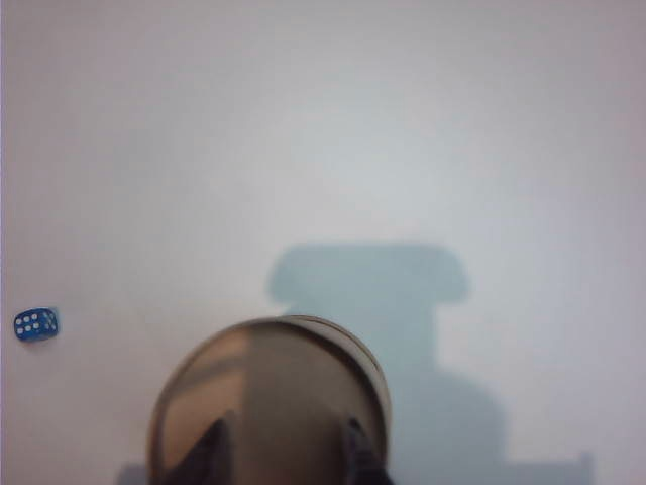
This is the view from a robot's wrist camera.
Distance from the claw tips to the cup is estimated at 0.007m.
